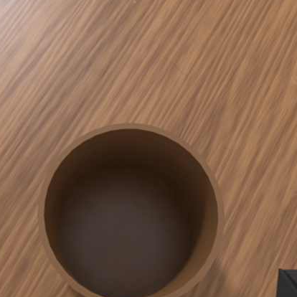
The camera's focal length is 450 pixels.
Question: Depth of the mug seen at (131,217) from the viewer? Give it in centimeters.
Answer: around 28.1 centimeters

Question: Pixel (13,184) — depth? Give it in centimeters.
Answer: around 28.4 centimeters

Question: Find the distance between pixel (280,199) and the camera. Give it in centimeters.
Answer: around 29.9 centimeters

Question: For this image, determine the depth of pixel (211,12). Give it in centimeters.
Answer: around 33.8 centimeters

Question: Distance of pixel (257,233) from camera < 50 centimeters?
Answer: yes

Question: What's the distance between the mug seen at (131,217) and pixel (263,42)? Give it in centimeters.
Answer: around 15.9 centimeters

